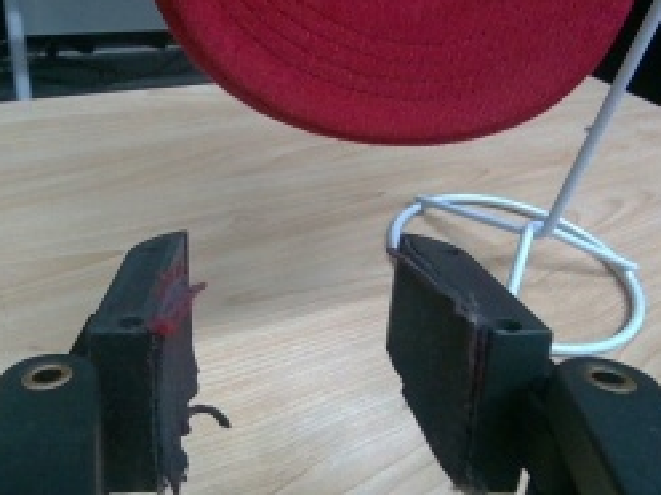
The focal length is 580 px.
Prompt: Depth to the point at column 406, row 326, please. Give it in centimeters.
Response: Roughly 10cm from the viewpoint.

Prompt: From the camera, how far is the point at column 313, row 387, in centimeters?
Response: Looks like 24cm.

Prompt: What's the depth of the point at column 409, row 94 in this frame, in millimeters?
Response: Close to 170mm.

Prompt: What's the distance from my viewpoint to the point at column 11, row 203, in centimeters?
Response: It's 30cm away.

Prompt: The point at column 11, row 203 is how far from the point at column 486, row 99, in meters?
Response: It's about 0.25m.

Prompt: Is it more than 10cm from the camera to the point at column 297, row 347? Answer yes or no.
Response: Yes.

